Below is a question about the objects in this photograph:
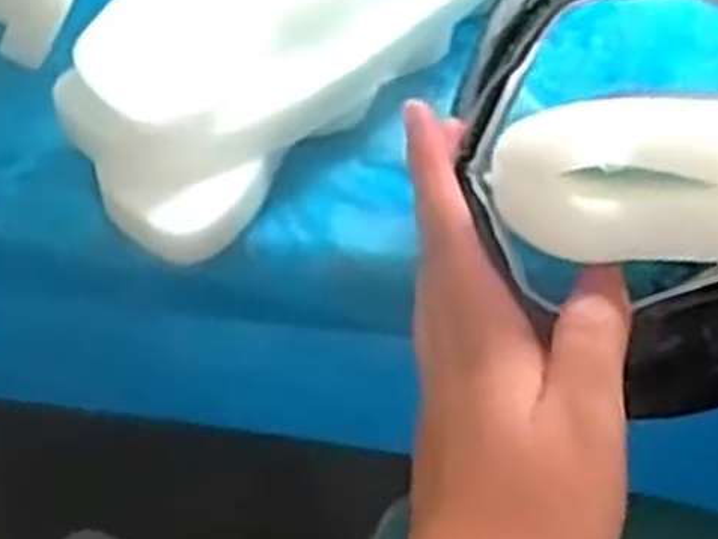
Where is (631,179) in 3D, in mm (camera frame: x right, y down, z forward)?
(78, -26, 347)

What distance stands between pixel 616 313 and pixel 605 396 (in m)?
0.025

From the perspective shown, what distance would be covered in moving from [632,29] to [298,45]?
0.546ft

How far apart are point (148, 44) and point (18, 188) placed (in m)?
0.081

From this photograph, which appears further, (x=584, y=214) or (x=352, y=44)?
(x=352, y=44)

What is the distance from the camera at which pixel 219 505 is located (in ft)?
4.023

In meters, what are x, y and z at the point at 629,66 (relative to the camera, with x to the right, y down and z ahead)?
(0.122, -0.091, 0.546)

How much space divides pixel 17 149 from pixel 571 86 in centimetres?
24.3

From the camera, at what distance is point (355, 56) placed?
0.492 m

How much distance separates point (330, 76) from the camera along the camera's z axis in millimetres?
484

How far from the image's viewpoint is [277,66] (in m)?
0.475

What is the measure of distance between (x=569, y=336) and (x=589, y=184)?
4.5cm

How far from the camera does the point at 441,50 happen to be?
0.524 m

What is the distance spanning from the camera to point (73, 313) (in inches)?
21.08

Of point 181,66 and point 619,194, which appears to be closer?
point 619,194

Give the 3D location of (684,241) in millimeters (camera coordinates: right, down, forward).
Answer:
(92, -8, 343)

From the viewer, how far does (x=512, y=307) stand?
1.201 ft

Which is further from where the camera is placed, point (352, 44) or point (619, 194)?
point (352, 44)

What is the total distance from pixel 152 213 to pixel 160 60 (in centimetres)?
6.2

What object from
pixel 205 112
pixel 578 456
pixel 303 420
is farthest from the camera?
pixel 303 420

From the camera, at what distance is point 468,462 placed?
359 millimetres

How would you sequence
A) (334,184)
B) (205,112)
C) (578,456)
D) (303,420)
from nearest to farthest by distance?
1. (578,456)
2. (205,112)
3. (334,184)
4. (303,420)

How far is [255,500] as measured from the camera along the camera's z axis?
1238 millimetres
